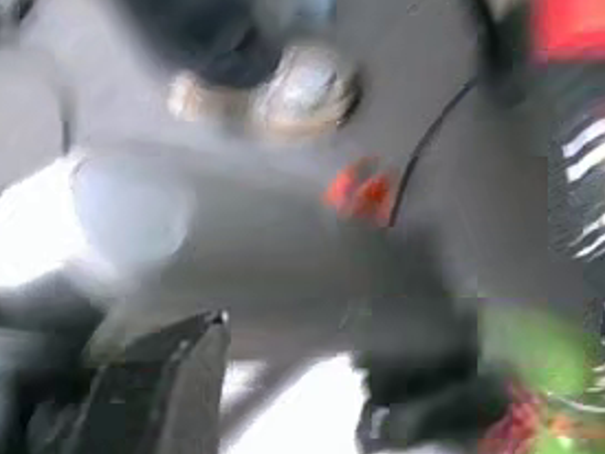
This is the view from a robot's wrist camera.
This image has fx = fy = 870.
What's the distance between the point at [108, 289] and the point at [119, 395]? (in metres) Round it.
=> 0.27
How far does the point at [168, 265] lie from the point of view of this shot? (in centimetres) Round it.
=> 36
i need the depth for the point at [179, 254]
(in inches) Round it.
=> 14
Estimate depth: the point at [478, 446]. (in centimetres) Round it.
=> 81
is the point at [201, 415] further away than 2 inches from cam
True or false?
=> True.
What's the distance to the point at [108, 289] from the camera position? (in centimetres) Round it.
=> 34
